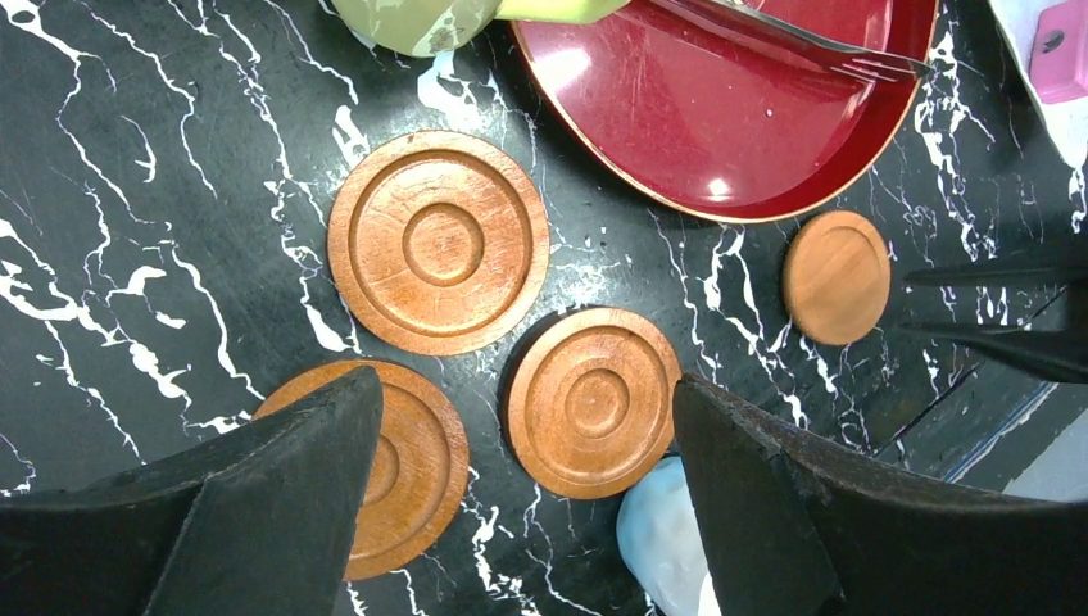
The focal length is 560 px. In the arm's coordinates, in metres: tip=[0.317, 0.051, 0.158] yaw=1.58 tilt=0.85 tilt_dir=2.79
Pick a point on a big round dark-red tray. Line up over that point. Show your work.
Big round dark-red tray: at (719, 116)
Spot straight below the gripper: (426, 323)
Offset right in the image ≈ 0.175 m
Offset up in the image ≈ 0.117 m
Image right, in the arm's axes = (cos(yaw), sin(yaw)) = (cos(1.58), sin(1.58)) = (-0.009, 1.000)
Image up, in the arm's axes = (-sin(yaw), cos(yaw)) = (-1.000, -0.009)
Move = offset right × image right + offset up × image up = 0.175 × (-0.009, 1.000) + 0.117 × (-1.000, -0.009) = (-0.119, 0.174) m
New position = tip + move = (0.317, 0.051) + (-0.119, 0.174) = (0.198, 0.225) m
Distance to move = √((-0.119)² + 0.174²) = 0.211 m
Lined up before moving (within 0.02 m)? 0.211 ≥ 0.02, so no
